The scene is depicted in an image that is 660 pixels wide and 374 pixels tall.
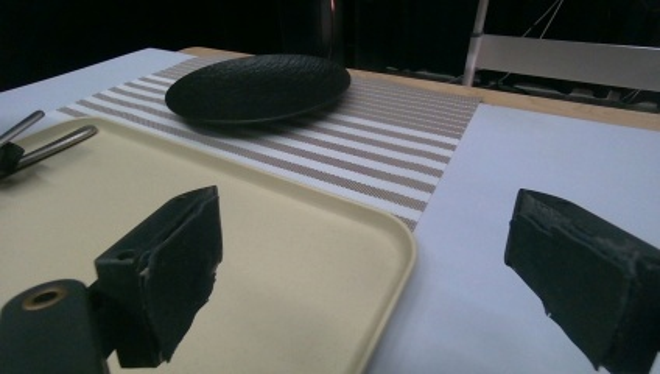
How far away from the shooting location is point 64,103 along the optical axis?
16.63 inches

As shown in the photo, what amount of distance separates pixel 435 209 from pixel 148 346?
20.7 cm

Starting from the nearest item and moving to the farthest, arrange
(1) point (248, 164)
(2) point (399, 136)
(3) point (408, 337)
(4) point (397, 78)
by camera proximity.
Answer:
(3) point (408, 337) → (1) point (248, 164) → (2) point (399, 136) → (4) point (397, 78)

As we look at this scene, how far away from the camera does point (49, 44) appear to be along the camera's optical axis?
0.74m

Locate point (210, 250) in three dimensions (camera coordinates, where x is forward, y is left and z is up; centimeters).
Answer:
(8.0, 2.8, -1.5)

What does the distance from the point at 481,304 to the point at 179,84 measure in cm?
38.4

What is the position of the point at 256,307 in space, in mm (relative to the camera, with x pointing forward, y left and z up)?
(180, 39, -65)

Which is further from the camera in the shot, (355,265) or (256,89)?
(256,89)

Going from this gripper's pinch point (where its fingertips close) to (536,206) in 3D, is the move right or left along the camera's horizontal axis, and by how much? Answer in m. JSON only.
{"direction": "right", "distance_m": 0.039}

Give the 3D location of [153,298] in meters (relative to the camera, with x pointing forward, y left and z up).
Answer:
(0.061, 0.032, -0.020)

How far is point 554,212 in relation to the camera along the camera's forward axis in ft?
0.24

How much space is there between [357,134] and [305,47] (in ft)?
4.39

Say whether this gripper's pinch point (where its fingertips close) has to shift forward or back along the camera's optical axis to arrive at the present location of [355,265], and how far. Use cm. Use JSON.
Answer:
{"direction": "forward", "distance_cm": 8.7}

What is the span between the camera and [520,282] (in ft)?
0.62

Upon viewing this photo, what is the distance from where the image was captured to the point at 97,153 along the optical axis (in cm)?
31.3

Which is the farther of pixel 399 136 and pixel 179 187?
pixel 399 136

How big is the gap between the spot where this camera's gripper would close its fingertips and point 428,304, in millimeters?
98

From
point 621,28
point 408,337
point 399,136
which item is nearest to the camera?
point 408,337

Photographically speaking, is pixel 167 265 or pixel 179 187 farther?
pixel 179 187

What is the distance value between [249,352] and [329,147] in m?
0.19

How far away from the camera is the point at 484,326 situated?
16.9cm

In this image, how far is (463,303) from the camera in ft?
0.59

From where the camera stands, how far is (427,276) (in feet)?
0.64

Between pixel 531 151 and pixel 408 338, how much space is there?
0.706ft

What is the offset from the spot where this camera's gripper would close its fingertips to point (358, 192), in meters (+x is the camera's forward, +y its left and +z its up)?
(0.145, -0.013, 0.002)

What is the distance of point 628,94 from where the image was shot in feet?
5.41

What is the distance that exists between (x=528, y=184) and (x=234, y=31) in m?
1.47
